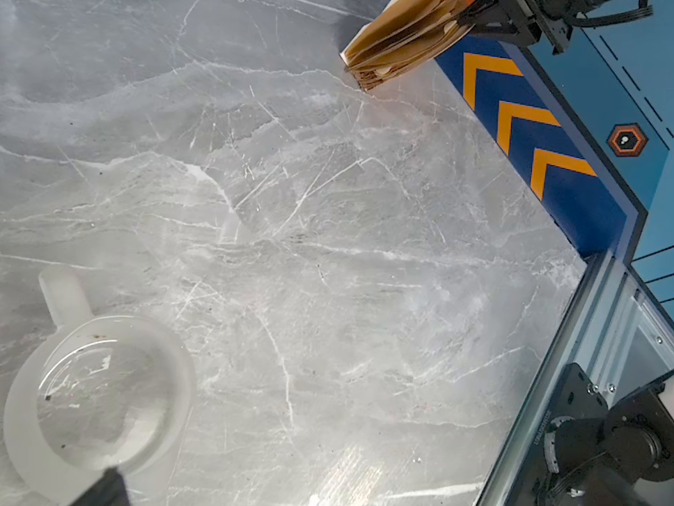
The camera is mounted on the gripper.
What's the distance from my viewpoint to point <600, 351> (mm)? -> 584 millimetres
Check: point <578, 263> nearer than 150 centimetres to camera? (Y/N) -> Y
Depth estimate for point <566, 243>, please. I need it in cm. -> 62.7 centimetres
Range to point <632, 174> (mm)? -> 599 millimetres
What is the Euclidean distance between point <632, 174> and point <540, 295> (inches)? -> 8.1 inches
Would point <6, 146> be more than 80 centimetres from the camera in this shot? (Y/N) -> N
